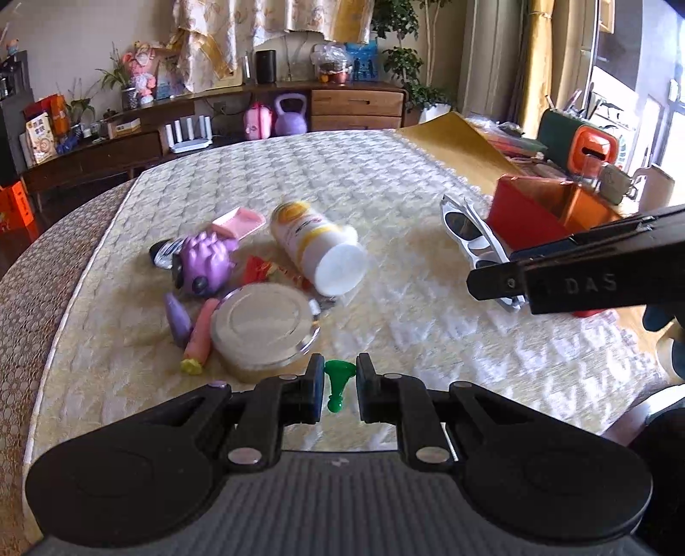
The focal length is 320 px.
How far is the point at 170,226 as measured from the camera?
0.344 metres

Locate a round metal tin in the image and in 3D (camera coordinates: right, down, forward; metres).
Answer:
[261, 325], at (-0.050, 0.027, 0.204)

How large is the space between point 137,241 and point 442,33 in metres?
1.973

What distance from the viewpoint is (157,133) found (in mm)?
1414

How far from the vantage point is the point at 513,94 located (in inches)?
54.44

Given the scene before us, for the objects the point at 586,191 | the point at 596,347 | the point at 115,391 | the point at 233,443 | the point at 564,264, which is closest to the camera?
the point at 233,443

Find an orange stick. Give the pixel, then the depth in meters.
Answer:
(199, 334), 0.207 meters

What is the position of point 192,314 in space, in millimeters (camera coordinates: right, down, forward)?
(-119, 24, 240)

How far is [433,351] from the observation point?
0.720 ft

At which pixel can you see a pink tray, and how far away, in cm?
[240, 220], 34.2 cm

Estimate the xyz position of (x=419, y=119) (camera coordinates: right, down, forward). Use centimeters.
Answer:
(45.2, -93.2, 160.5)

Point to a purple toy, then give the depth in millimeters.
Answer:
[206, 261], 232 millimeters

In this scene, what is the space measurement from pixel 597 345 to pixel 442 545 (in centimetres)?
28.6

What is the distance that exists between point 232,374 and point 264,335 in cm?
3.6

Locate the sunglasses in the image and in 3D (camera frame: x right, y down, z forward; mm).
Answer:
(471, 240), at (95, -32, 216)

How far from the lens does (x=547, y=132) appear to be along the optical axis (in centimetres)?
59.1

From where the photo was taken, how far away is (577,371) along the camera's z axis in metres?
0.200

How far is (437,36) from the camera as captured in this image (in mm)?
1398

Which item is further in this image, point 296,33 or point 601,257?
point 296,33

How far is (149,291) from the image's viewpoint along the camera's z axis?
0.258m

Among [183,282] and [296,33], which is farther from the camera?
[296,33]

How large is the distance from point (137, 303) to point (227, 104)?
1.858 m

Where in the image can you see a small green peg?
(336, 381)
